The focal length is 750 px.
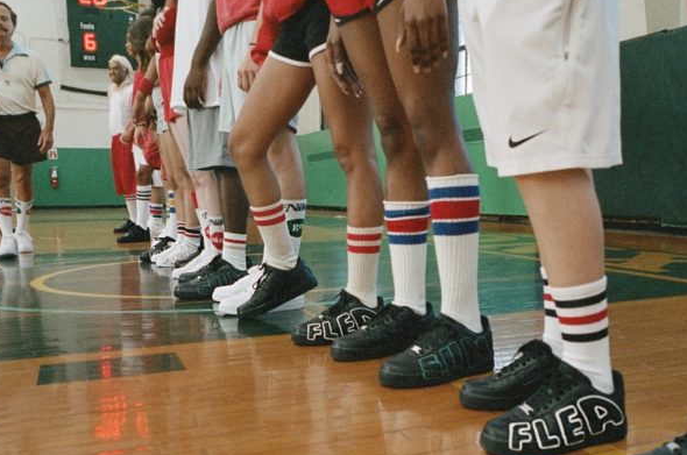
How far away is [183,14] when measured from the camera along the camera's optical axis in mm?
3371

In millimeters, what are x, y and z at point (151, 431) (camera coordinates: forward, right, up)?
(1375, -345, -370)

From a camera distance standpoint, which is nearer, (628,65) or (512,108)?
(512,108)

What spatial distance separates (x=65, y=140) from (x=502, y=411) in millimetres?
15008

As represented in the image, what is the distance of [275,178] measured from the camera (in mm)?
2534

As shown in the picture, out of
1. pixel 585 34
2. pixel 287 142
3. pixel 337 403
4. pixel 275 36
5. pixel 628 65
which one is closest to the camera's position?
pixel 585 34

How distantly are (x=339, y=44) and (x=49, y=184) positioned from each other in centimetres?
1415

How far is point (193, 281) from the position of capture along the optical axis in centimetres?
313

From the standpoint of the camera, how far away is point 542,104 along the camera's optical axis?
1.15 m

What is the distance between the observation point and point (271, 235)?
2.52m

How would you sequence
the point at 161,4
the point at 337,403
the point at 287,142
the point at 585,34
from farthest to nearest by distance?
1. the point at 161,4
2. the point at 287,142
3. the point at 337,403
4. the point at 585,34

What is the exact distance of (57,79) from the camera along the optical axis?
588 inches

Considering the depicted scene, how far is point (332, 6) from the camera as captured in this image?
186cm

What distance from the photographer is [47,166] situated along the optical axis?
15023mm

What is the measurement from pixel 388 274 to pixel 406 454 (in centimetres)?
264

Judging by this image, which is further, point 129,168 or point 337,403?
point 129,168

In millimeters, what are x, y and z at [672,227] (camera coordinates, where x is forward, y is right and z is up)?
(5450, 2481, 3)

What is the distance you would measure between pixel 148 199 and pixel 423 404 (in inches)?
221

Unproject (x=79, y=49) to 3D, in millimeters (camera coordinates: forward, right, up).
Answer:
(14777, -4907, 3322)

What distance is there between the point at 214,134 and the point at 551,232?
6.98ft

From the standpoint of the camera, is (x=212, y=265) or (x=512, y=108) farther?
(x=212, y=265)

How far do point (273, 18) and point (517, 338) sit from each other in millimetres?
1163

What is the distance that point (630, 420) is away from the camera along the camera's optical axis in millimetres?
1290
